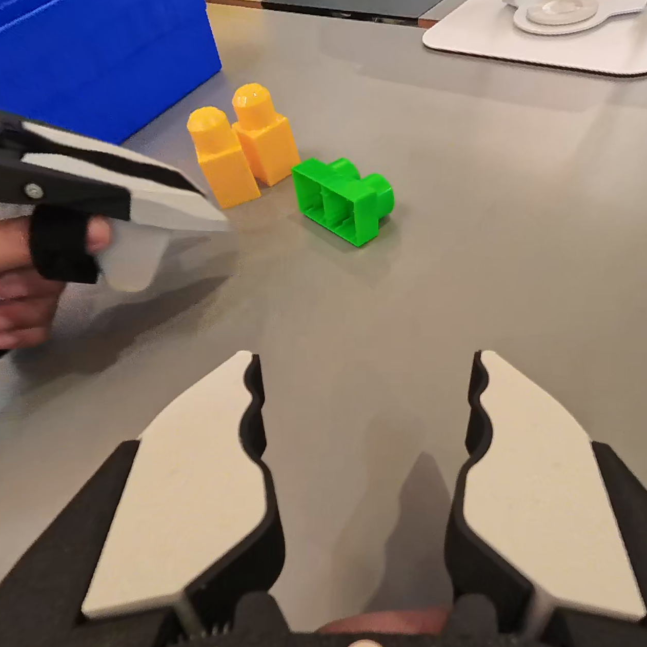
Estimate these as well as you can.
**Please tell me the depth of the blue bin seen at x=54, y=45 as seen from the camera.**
roughly 38.3 cm

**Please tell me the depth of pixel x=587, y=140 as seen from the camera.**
roughly 29.4 cm

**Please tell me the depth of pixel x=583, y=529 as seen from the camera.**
roughly 6.1 cm

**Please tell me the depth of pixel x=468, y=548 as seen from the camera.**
roughly 6.2 cm

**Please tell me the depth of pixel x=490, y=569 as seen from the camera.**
roughly 5.9 cm

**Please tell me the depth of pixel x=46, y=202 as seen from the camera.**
roughly 20.3 cm

